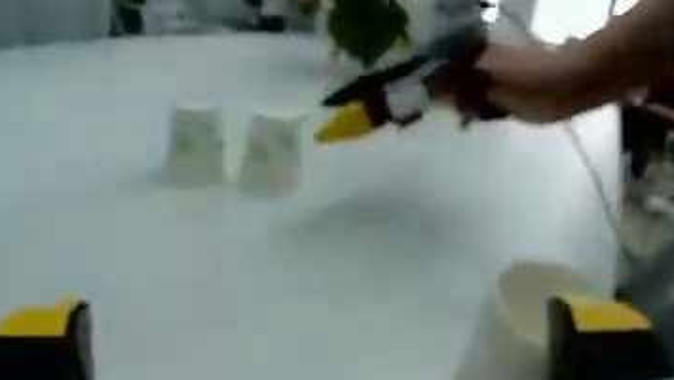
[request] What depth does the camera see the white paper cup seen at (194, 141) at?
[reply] 38.7 centimeters
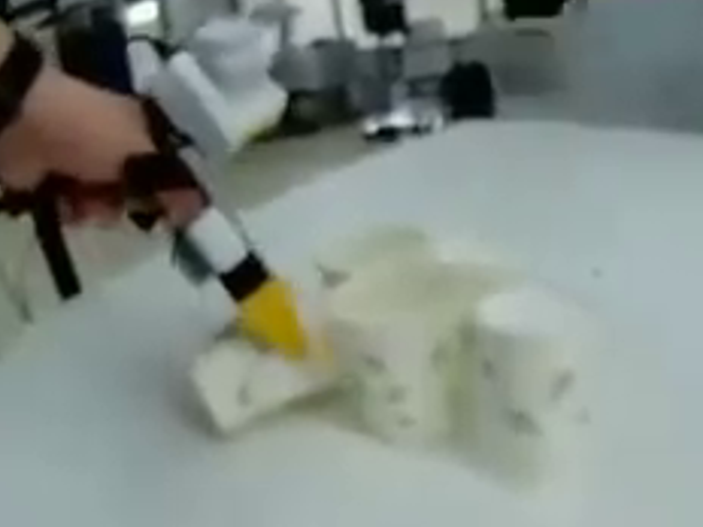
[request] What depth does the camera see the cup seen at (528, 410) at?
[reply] 30.0 centimeters
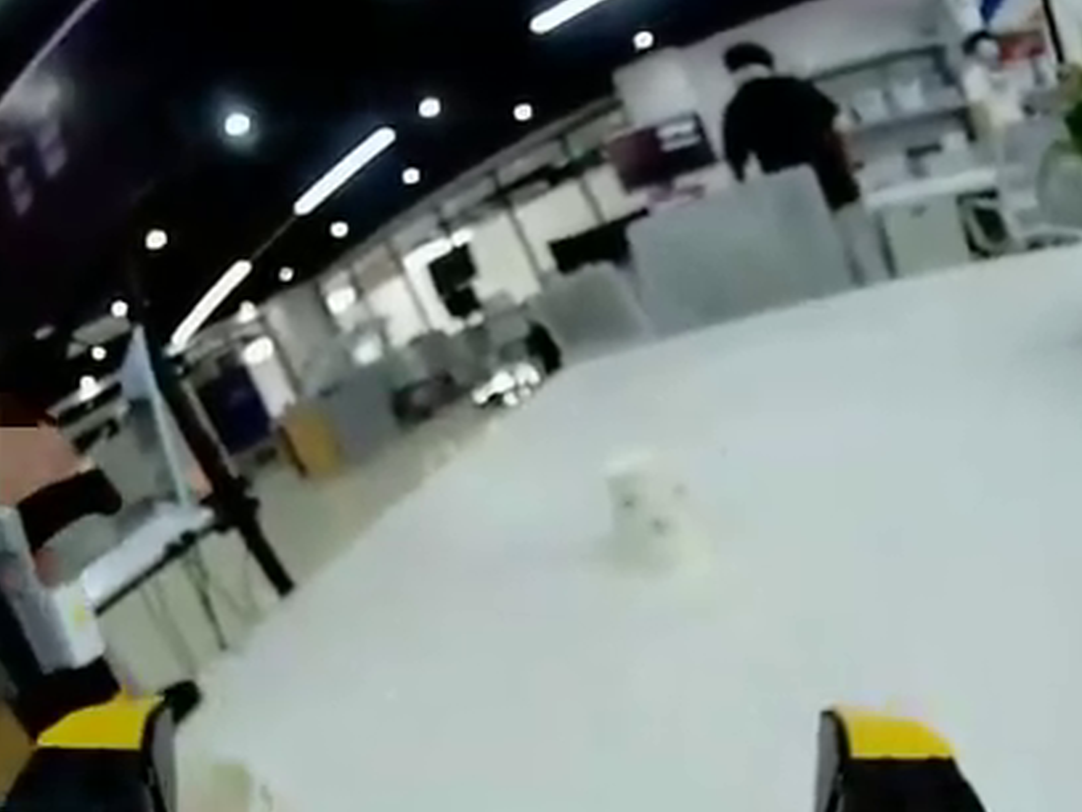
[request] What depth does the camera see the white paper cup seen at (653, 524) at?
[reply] 38.9 centimeters
